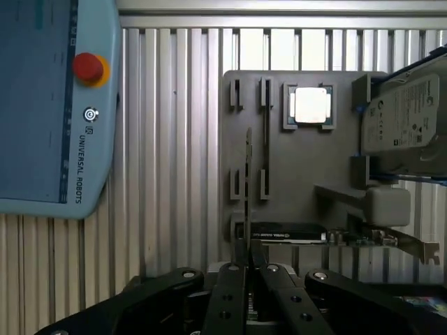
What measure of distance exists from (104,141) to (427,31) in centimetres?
42.6

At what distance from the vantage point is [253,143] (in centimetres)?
34.4

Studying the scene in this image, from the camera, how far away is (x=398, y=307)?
0.266ft

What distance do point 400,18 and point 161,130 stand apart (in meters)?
0.340

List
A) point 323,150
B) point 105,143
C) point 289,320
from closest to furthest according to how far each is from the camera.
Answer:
point 289,320 < point 105,143 < point 323,150

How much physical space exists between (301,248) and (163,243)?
0.587ft

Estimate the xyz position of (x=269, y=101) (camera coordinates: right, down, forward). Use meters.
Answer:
(0.053, -0.080, 0.317)

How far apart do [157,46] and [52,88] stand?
13.5 cm

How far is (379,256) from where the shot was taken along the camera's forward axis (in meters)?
0.356

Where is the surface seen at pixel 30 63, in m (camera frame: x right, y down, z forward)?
(-0.223, -0.125, 0.315)

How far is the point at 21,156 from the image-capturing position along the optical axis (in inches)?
12.55

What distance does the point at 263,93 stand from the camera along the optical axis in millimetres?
320

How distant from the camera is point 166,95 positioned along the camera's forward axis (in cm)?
35.2

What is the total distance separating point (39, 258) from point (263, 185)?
0.304 metres

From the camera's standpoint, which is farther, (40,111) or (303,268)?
(303,268)

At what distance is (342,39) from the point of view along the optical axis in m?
0.352

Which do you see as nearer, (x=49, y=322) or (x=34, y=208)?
(x=34, y=208)

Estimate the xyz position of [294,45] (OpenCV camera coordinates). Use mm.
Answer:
(93, -163, 354)

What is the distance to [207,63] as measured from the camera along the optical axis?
352 mm

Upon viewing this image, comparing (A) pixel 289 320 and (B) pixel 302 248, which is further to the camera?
(B) pixel 302 248

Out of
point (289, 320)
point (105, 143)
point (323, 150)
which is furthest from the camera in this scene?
point (323, 150)

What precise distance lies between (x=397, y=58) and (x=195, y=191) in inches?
12.25

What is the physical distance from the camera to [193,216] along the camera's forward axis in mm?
354
